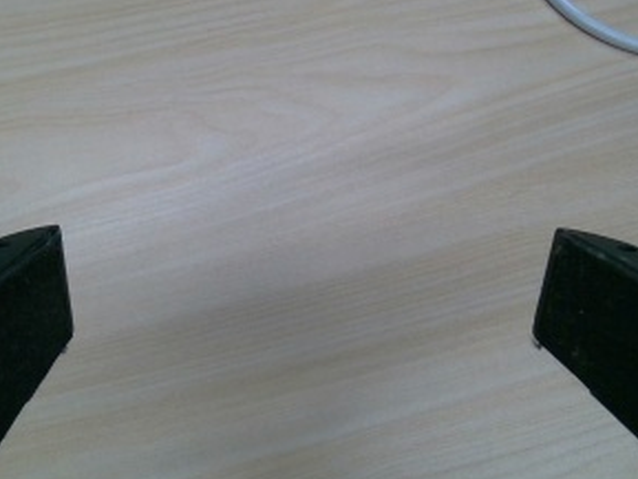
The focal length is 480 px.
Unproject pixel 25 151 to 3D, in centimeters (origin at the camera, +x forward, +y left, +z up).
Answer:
(20.0, 13.0, 3.9)

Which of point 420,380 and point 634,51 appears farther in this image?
point 634,51

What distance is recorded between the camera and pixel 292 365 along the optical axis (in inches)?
7.36

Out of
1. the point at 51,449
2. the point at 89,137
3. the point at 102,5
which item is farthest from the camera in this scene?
the point at 102,5

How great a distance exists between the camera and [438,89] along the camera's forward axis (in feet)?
0.748

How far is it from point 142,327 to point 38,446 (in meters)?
0.057

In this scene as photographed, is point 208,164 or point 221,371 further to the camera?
point 208,164

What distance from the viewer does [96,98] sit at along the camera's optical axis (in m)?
0.210

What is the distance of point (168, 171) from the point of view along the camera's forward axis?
20.4 centimetres

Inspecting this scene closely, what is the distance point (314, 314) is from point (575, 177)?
0.130m

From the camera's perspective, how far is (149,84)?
0.215 m

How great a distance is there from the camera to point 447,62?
0.762 feet

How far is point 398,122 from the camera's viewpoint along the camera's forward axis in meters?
0.221

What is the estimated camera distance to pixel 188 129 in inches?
8.28

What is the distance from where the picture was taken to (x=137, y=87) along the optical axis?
0.214 metres

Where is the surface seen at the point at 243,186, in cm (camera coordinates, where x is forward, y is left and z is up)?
(20.5, 3.3, 2.3)

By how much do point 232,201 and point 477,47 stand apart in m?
0.139

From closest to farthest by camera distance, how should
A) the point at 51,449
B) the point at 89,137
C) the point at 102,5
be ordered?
the point at 51,449 < the point at 89,137 < the point at 102,5

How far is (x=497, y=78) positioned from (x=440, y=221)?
0.256 feet

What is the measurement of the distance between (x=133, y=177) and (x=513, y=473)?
0.191 meters

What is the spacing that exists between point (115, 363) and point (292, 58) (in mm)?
156

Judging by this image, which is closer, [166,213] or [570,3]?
[166,213]

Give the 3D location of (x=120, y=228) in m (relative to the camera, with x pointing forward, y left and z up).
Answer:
(0.195, 0.084, 0.005)
